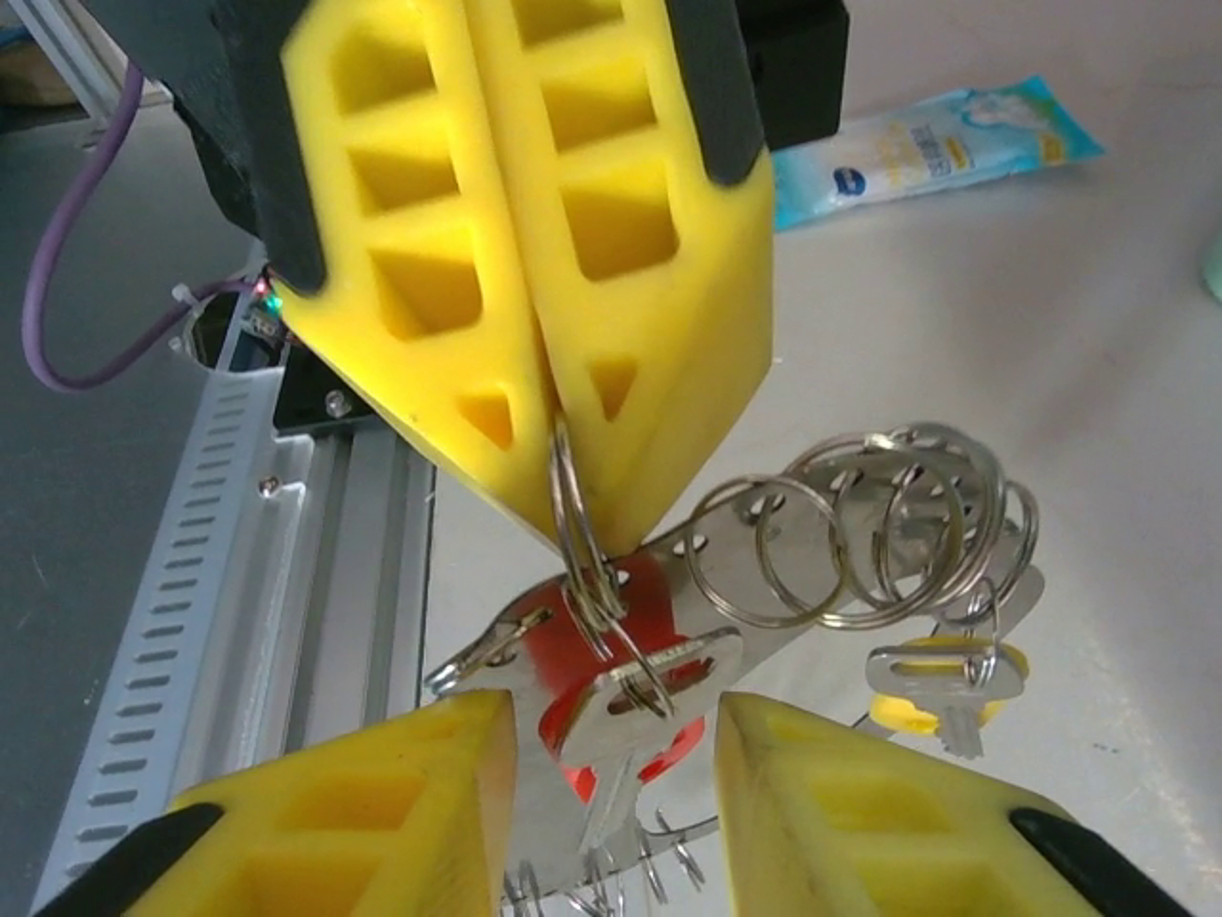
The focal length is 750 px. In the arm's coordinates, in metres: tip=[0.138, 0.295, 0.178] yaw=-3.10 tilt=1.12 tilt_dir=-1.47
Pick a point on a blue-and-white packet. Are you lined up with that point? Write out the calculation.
Blue-and-white packet: pixel (961, 138)
Going straight down, the gripper lands at: (618, 726)
Offset right in the picture ≈ 0.172 m
Offset up in the picture ≈ 0.359 m
Picture right, in the arm's axes = (cos(yaw), sin(yaw)) = (cos(-3.10), sin(-3.10)) = (-0.999, -0.042)
Picture up, in the arm's axes = (-sin(yaw), cos(yaw)) = (0.042, -0.999)
Move = offset right × picture right + offset up × picture up = 0.172 × (-0.999, -0.042) + 0.359 × (0.042, -0.999) = (-0.157, -0.366) m
New position = tip + move = (0.138, 0.295) + (-0.157, -0.366) = (-0.019, -0.071) m
Length of the move = √((-0.157)² + (-0.366)²) = 0.398 m
Lined up (within 0.02 m)? 0.398 ≥ 0.02, so no
